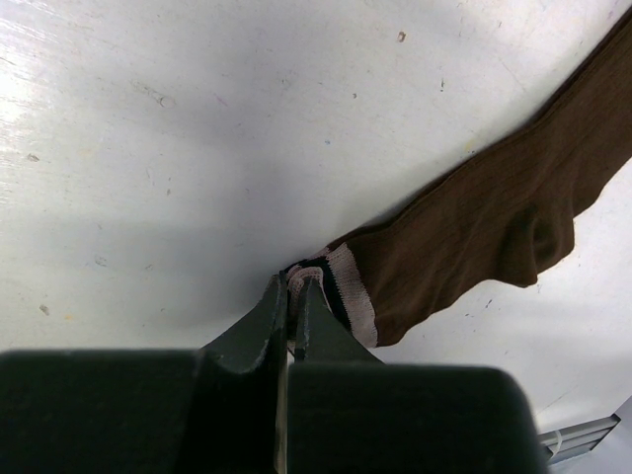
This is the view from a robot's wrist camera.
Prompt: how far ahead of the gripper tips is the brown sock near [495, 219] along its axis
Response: 4.3 centimeters

